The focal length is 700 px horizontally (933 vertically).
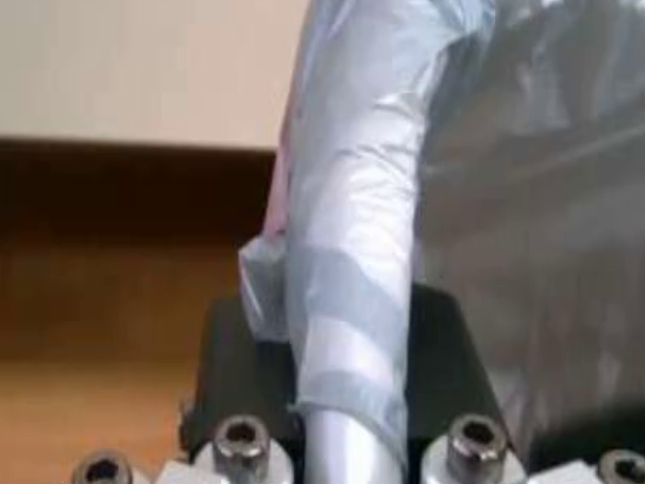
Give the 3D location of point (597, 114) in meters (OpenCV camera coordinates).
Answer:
(0.050, -0.017, 0.133)

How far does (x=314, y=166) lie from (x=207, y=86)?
23.0 centimetres

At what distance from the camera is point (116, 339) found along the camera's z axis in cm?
52.7

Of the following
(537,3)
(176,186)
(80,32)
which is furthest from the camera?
(176,186)

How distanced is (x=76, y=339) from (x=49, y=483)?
0.100m

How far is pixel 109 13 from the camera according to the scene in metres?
0.297

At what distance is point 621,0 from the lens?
0.119 meters

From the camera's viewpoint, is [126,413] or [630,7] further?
[126,413]

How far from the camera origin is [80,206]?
0.607m

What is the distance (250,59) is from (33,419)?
0.269 m

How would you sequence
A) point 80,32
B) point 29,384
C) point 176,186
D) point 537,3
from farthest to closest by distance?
point 176,186
point 29,384
point 80,32
point 537,3

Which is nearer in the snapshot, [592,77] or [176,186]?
[592,77]

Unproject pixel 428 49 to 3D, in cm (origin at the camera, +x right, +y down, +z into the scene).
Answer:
(1.5, -2.1, 10.5)

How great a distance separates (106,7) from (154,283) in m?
0.300

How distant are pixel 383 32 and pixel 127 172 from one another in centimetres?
58.3

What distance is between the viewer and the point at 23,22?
289 millimetres

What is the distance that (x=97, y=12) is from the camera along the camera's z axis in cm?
29.6

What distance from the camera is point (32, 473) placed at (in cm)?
44.0

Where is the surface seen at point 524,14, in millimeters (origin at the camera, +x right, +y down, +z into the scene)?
(31, -27, 114)

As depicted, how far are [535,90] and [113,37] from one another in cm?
22.6

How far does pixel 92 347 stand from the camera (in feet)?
1.696

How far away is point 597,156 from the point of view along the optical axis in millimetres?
140

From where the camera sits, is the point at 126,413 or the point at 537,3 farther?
the point at 126,413
